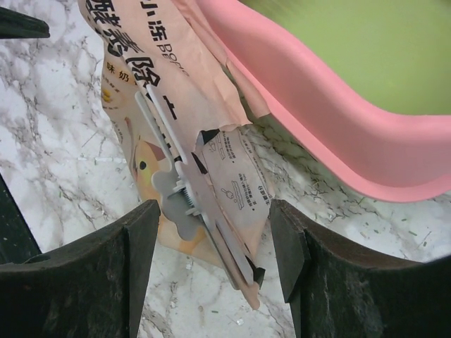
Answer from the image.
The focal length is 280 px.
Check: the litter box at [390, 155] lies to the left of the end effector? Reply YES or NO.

NO.

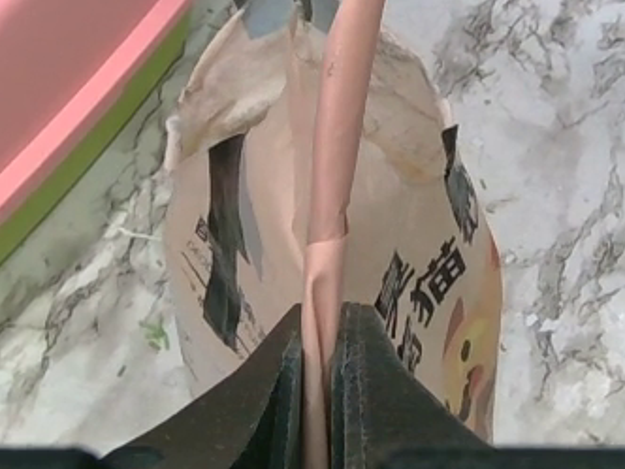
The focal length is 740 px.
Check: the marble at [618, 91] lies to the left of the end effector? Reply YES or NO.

NO.

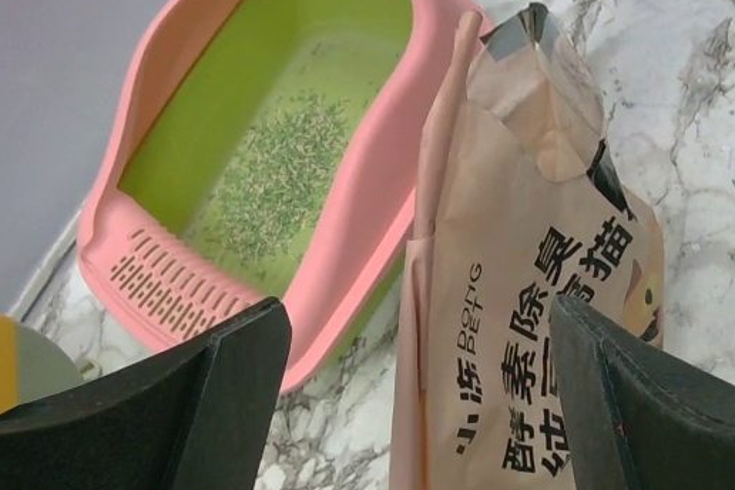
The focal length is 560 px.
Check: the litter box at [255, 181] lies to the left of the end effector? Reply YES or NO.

YES.

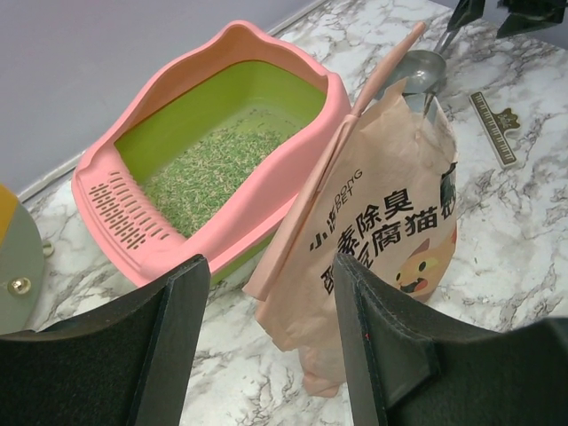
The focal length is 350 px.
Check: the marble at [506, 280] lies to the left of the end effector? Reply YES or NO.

NO.

